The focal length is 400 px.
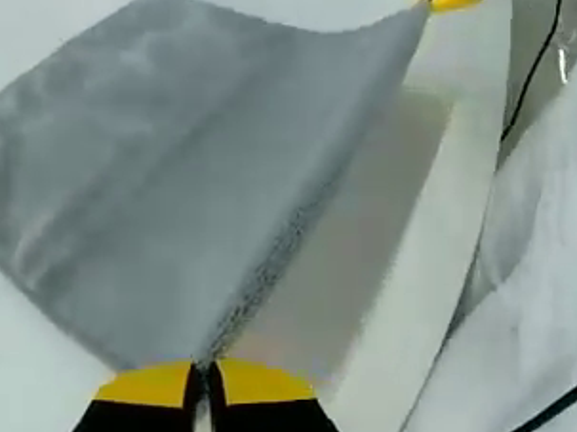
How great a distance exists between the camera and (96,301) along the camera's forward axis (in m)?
0.220

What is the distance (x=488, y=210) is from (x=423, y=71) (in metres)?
0.170

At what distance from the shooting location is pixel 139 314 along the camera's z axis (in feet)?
0.713

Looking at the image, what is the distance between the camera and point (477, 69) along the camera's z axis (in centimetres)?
40.3

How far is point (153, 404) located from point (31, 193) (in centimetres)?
23.9

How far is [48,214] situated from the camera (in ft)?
0.805

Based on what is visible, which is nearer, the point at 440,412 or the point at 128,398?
the point at 128,398

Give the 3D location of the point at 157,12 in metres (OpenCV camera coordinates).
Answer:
(-0.142, -0.228, 0.393)

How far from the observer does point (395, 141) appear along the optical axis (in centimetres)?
32.2

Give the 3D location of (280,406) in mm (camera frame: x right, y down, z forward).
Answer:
(0, 44, 86)

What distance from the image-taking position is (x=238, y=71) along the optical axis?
33.9 centimetres

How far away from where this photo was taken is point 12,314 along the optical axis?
0.207 m

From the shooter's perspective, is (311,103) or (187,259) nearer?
(187,259)

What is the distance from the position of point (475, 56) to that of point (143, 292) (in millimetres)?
434

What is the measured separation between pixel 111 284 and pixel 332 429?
189mm

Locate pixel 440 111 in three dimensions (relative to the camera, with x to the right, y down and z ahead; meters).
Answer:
(0.146, -0.094, 0.352)

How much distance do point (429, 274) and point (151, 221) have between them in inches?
7.39

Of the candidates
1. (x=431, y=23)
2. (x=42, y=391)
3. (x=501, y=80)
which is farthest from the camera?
(x=431, y=23)

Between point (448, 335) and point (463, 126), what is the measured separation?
0.646 ft

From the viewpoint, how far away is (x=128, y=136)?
0.951 ft

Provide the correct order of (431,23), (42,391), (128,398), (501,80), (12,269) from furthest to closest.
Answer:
(431,23) > (501,80) > (12,269) > (42,391) > (128,398)

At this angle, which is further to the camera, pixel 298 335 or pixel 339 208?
pixel 339 208

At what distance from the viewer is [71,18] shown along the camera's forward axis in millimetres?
390
